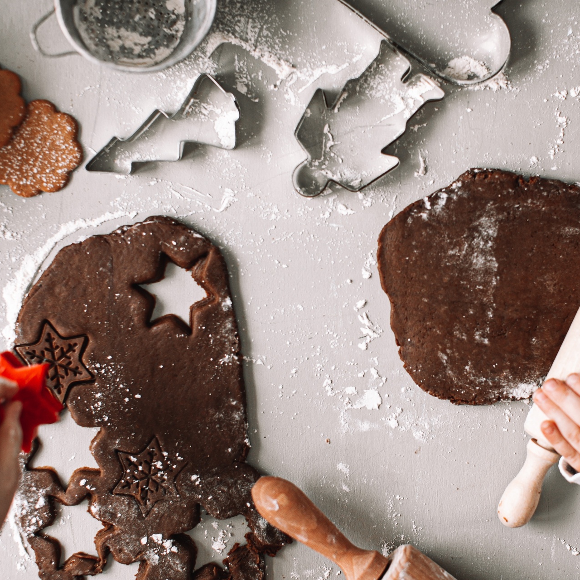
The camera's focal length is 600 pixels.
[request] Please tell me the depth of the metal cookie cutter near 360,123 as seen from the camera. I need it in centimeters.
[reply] 45.9 centimetres
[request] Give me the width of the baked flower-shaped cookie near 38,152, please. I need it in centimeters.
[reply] 7.0 centimetres
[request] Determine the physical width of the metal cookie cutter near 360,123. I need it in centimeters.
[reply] 8.2 centimetres
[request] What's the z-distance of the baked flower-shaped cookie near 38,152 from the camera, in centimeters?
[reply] 45.9 centimetres
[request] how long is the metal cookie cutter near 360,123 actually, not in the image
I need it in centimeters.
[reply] 13.2 centimetres
